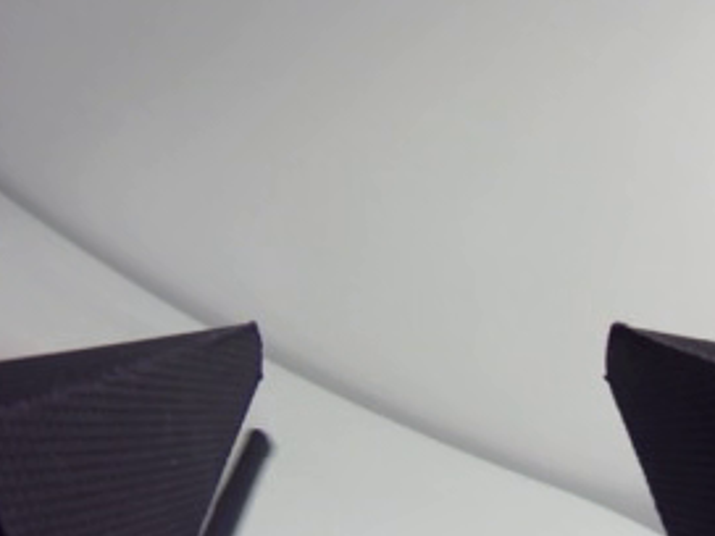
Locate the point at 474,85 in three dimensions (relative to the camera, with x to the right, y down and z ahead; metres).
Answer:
(0.100, -0.158, 0.493)

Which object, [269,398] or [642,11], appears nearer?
[642,11]

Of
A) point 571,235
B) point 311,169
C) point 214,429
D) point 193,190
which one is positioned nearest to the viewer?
point 214,429

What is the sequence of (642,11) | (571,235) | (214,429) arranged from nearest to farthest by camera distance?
(214,429), (642,11), (571,235)

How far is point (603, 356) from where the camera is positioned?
1.836 ft

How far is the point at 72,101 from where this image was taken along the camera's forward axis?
0.61 metres

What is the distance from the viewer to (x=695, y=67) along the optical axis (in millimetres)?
435

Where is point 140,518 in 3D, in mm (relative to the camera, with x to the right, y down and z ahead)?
(-32, 37, 79)

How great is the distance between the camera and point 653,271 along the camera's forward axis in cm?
51.4

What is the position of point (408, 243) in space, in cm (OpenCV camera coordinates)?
(4.8, -2.4, 56.5)

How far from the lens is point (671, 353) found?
3.37 inches

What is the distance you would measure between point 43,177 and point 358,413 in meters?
0.47

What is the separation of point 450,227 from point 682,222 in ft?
0.71

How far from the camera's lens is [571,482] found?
2.069 feet

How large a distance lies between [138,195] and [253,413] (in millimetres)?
266

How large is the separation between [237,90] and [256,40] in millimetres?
52

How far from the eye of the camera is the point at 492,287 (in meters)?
0.56

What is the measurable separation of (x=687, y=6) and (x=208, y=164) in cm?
47.9

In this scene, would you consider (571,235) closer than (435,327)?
Yes

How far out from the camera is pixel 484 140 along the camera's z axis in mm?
509

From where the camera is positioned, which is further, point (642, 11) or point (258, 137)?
point (258, 137)

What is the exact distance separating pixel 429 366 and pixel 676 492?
0.53 metres

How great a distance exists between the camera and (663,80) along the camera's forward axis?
0.45 m
